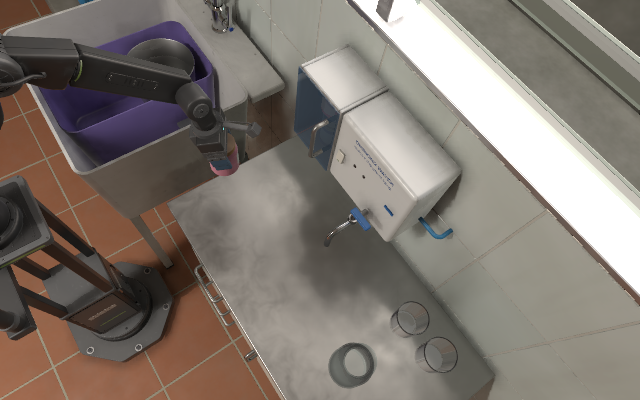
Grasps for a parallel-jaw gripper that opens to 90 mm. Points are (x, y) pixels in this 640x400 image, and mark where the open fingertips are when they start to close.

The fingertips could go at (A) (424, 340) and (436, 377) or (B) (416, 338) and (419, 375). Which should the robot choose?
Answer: A

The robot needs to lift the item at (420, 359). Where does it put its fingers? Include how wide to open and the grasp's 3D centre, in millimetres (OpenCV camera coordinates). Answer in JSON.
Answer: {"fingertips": [[417, 341], [433, 378]], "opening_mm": 87, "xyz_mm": [249, 377, 988]}

